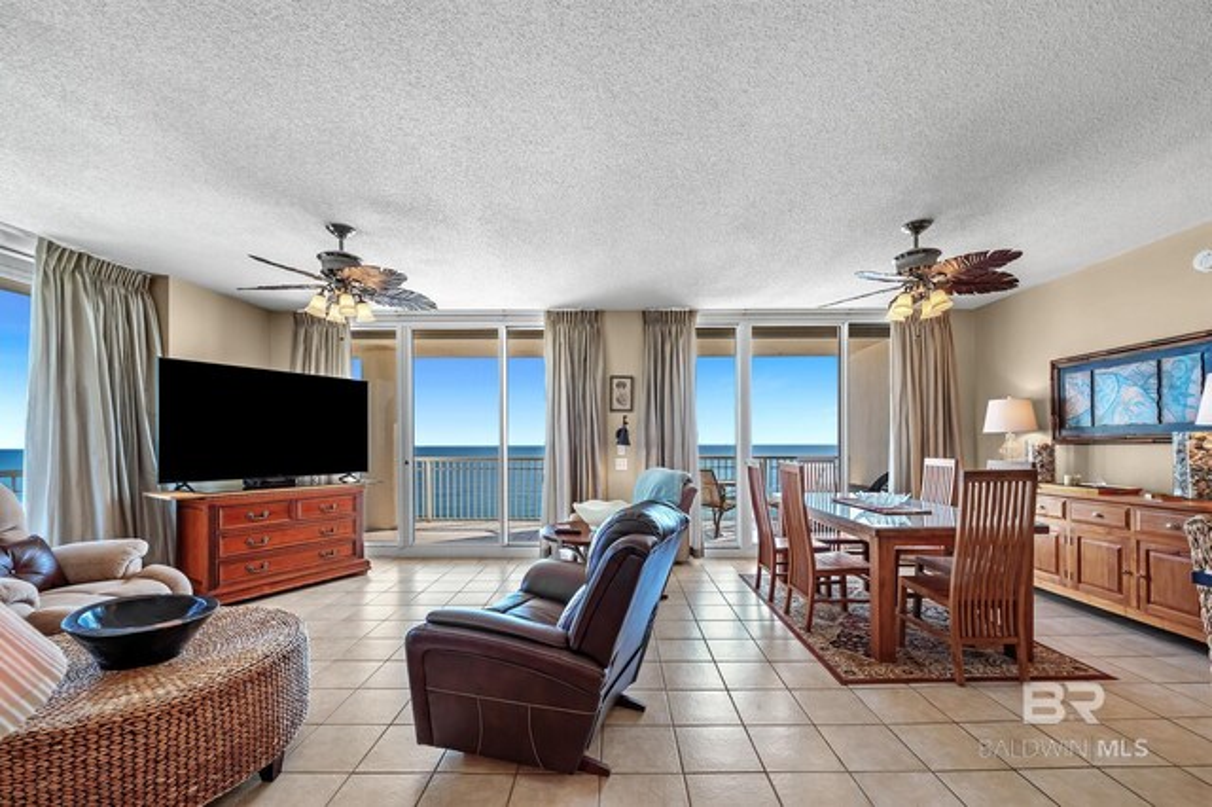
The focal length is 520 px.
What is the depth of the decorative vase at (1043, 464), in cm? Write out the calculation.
Endpoints: (1041, 439), (1041, 483)
Actual size ≈ 37.0 cm
Size in pixels = 483 − 439 = 44 px
Distance from the camera = focal length × actual size / size in pixels = 520 × 37.0 / 44 = 437.3 cm
